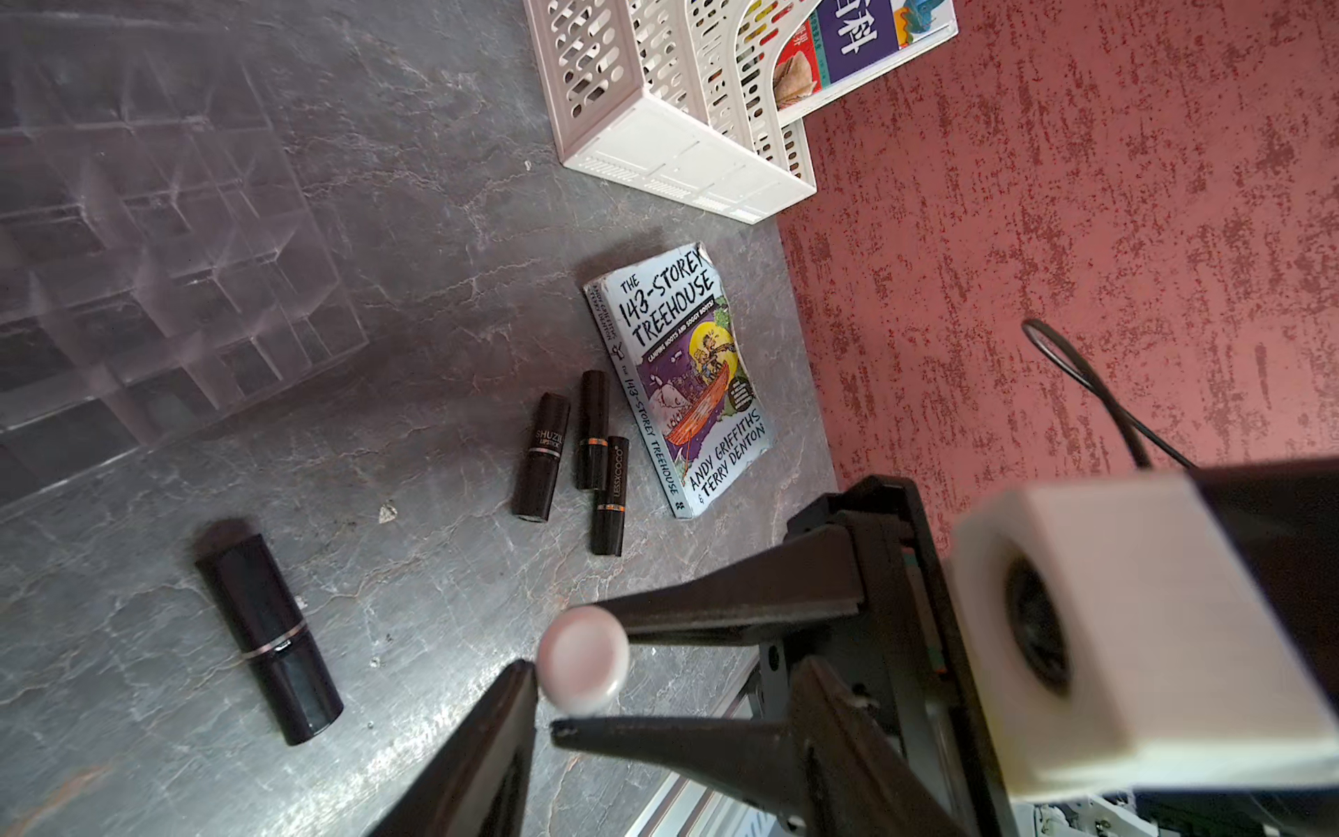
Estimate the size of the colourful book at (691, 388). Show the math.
Real size ≈ 19.4 cm
Edges: (643, 261), (728, 486)
Size in the image = √((728 - 643)² + (486 - 261)²) = 241 px
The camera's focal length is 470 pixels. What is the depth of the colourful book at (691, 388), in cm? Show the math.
Depth = focal length · real size / size in the image = 470 · 19.4 / 241 = 37.8 cm
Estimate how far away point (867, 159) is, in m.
0.66
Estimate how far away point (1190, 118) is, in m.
0.48
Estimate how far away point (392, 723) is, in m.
0.22
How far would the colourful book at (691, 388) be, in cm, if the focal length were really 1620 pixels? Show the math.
Depth = focal length · real size / size in the image = 1620 · 19.4 / 241 = 130.4 cm
